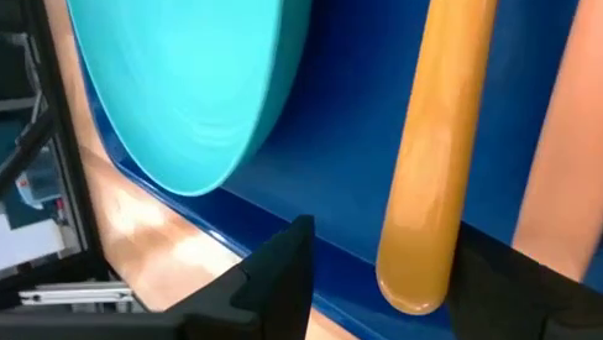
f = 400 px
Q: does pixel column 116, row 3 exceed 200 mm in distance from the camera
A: yes
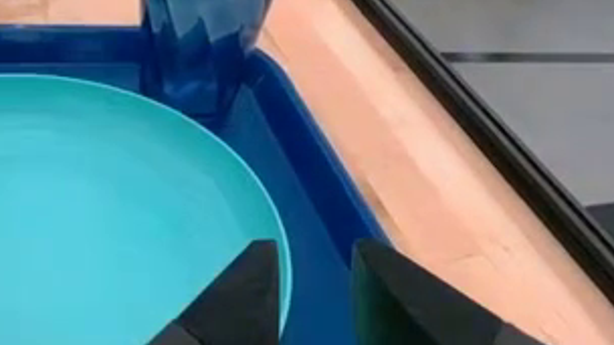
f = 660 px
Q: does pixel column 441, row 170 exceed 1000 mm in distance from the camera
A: no
